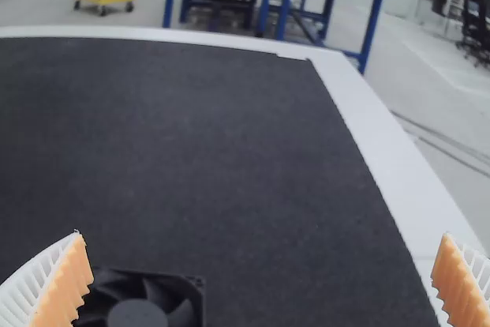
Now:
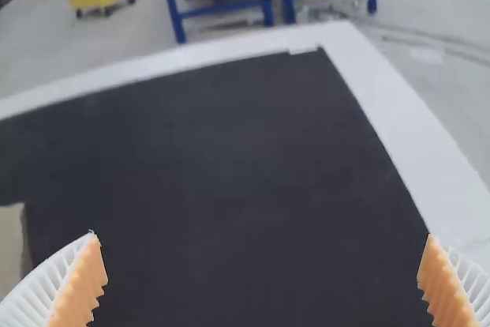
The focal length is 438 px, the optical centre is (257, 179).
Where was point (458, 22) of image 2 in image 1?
[439, 115]
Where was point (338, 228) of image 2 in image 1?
[297, 192]
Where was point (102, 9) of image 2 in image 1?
[99, 7]
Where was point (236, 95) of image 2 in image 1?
[215, 70]
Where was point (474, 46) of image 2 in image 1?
[449, 140]
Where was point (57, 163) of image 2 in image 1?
[20, 77]
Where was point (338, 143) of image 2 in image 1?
[310, 128]
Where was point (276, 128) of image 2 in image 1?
[249, 102]
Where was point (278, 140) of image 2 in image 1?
[248, 110]
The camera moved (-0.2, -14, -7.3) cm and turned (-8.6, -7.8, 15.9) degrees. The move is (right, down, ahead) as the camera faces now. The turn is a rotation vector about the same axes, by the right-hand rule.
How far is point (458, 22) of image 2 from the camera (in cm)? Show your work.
Same point in image 1: (439, 115)
Lens distortion: too large to triangulate
Estimated depth: about 289.0 cm
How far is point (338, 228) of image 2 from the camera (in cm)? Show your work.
Same point in image 1: (297, 192)
Lens distortion: small
Corrected for the turn = (297, 192) rotated by (8.6, 7.8, -15.9) degrees = (351, 106)
Shift in y = 106 - 228 = -122 px
Pixels from centre = 106 - 179 = -73 px
Depth = (focal length * move down - pixels from centre * move ahead) / shift = (438 * (-14) - (-73) * (-7.3)) / (-122) = (-6132 - 532.9) / (-122) = -6664.9 / (-122) = 54.6 cm
